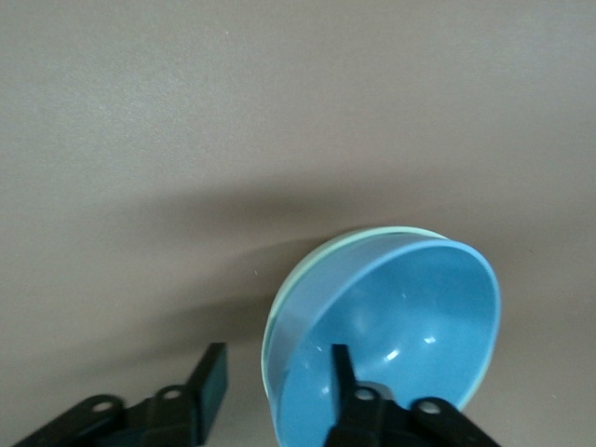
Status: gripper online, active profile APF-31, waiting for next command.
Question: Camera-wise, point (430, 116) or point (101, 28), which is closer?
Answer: Point (101, 28) sits closer.

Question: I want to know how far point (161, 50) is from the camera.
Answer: Close to 7.6 inches.

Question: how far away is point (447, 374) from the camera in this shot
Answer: It's about 8.7 inches away.

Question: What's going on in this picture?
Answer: Two nested bowls, a blue one inside a pale green one, are tipped on their side on a plain greyish-beige surface, with black gripper fingers at the bottom edge.

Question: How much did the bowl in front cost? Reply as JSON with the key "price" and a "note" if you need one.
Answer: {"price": null, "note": "The photo can't tell me what the bowl cost."}

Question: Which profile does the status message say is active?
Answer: The active profile is APF-31.

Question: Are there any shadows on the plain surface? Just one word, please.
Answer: Yes

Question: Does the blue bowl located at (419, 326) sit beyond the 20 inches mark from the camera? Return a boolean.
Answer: false

